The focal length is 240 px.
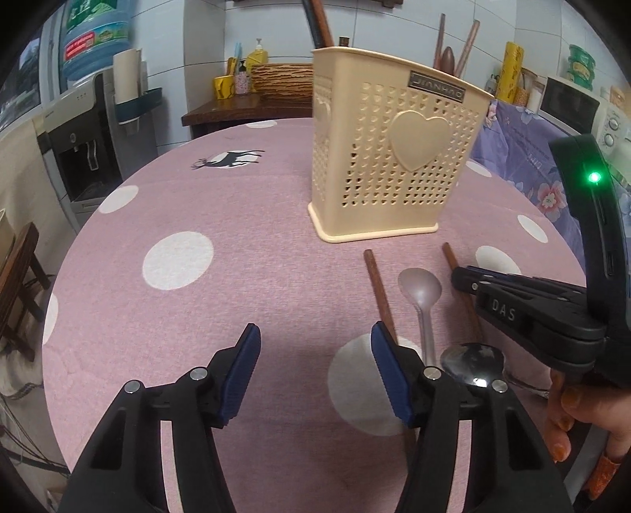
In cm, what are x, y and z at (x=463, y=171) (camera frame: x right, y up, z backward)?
(28.3, 17.9, -37.7)

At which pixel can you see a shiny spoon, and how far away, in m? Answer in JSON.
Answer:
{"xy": [473, 362], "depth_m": 0.121}

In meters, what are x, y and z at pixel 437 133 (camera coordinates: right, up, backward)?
(0.091, 0.098, -0.144)

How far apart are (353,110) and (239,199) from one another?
0.164 m

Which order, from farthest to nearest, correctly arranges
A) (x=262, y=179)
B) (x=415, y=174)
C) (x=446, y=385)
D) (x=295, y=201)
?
(x=262, y=179)
(x=295, y=201)
(x=415, y=174)
(x=446, y=385)

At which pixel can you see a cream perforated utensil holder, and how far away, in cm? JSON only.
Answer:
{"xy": [394, 157], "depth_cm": 15.8}

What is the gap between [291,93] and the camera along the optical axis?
61.7 centimetres

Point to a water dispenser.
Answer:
[79, 150]

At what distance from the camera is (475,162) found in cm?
43.7

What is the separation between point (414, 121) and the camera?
135mm

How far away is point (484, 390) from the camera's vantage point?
0.201 ft

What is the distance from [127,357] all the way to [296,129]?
1.544 ft

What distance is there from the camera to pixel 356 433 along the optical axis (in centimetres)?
10.8

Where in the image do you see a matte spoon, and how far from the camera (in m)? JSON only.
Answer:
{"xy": [420, 287], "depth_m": 0.179}

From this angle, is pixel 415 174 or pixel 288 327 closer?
pixel 288 327

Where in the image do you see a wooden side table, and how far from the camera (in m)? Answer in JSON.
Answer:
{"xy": [236, 106], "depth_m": 0.635}

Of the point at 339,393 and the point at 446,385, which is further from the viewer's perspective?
the point at 339,393

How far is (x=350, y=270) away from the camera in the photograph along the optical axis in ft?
0.619

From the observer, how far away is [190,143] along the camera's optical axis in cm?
37.9

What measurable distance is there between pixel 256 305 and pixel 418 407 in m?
0.125

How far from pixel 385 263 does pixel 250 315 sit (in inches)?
4.54

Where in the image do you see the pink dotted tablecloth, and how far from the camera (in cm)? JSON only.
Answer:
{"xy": [196, 315], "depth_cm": 15.1}

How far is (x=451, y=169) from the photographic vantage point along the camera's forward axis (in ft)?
0.579
